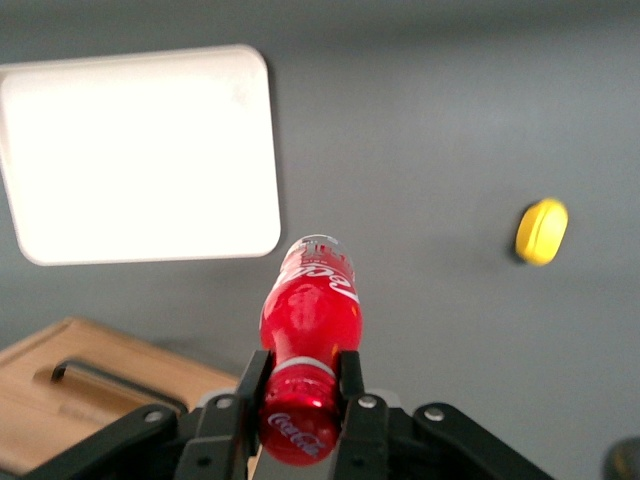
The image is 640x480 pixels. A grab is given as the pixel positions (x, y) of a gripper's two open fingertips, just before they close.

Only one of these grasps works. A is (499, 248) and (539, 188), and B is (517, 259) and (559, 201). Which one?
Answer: B

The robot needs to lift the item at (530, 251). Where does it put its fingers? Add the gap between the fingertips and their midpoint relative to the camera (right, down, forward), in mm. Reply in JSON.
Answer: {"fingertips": [[504, 219], [564, 242]], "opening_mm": 87, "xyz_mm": [273, -12, 497]}

